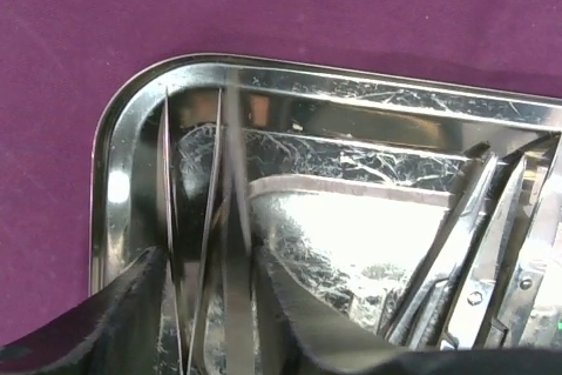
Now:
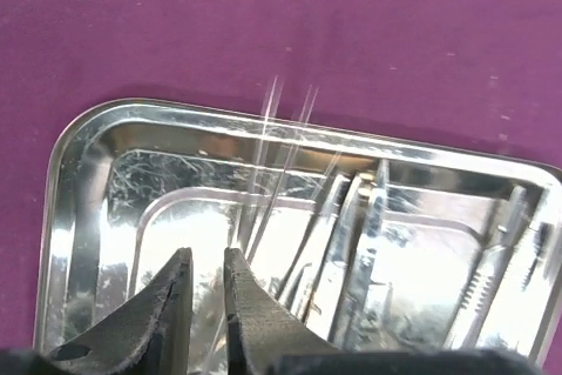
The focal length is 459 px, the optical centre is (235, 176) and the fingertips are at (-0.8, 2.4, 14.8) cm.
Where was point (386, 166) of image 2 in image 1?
out of view
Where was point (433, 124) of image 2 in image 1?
out of view
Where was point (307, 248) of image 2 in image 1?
[441, 258]
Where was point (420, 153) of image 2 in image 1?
out of view
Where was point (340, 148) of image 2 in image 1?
[499, 119]
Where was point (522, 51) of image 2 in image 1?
out of view
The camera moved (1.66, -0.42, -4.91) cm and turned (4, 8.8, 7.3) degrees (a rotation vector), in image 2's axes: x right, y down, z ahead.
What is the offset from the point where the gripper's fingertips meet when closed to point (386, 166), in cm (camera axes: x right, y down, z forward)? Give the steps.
Same point in image 1: out of view, so can't triangulate
Depth by eye ≈ 20.7 cm
Right of the camera = (x − centre x) × depth / focal length = (386 − 235) × 20.7 / 459 = 6.8 cm
Down from the camera = (y − centre y) × depth / focal length = (166 − 176) × 20.7 / 459 = -0.5 cm
From the fingertips = (right, down, depth) − fingertips = (6.8, -0.5, 20.7) − (-0.8, 2.4, 14.8) = (7.6, -2.9, 5.9) cm
Is that point where the fingertips would close? no
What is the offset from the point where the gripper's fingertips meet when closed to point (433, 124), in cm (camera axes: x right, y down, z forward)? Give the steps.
Same point in image 1: out of view, so can't triangulate
Depth by eye ≈ 20.7 cm
Right of the camera = (x − centre x) × depth / focal length = (433 − 235) × 20.7 / 459 = 8.9 cm
Down from the camera = (y − centre y) × depth / focal length = (124 − 176) × 20.7 / 459 = -2.3 cm
From the fingertips = (right, down, depth) − fingertips = (8.9, -2.3, 20.7) − (-0.8, 2.4, 14.8) = (9.7, -4.7, 5.9) cm
Is that point where the fingertips would close? no
